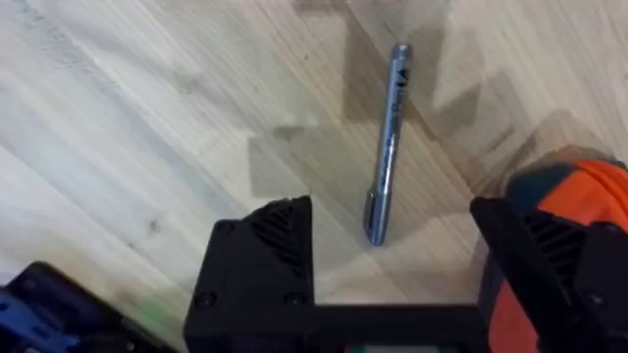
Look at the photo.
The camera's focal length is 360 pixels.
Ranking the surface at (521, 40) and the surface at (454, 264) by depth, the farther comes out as the surface at (454, 264).
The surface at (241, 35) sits 8.4 inches from the camera.
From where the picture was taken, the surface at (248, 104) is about 9.0 inches away.
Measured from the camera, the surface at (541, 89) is 9.1 inches away.
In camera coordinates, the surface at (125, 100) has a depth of 8.9 inches.
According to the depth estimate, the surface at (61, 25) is 8.1 inches from the camera.
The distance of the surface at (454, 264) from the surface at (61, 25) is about 12.5 inches.
